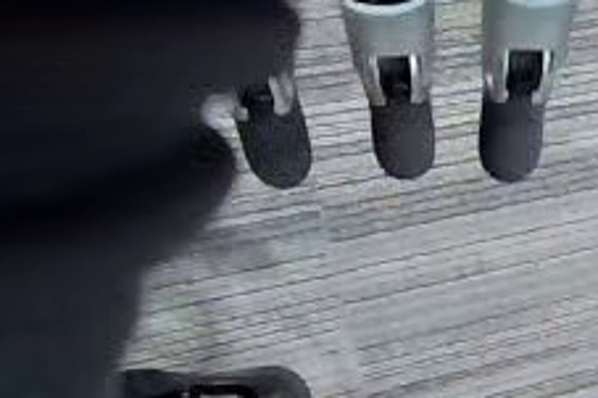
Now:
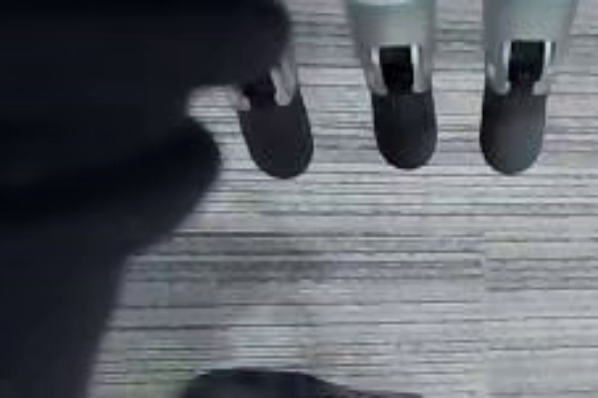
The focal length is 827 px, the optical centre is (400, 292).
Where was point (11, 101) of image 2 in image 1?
on the gripper
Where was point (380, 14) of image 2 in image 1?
on the gripper
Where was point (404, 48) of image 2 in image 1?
on the gripper
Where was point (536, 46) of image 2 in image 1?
on the gripper
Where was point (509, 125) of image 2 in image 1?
on the gripper
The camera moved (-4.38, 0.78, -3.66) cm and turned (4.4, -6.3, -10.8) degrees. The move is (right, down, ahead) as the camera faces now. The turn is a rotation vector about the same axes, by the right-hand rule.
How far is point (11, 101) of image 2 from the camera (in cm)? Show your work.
Match in image 1: it moves with the camera, so can't triangulate
Estimated depth ≈ 5.4 cm
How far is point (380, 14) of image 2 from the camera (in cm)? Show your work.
Match in image 1: it moves with the camera, so can't triangulate
Estimated depth ≈ 14.9 cm
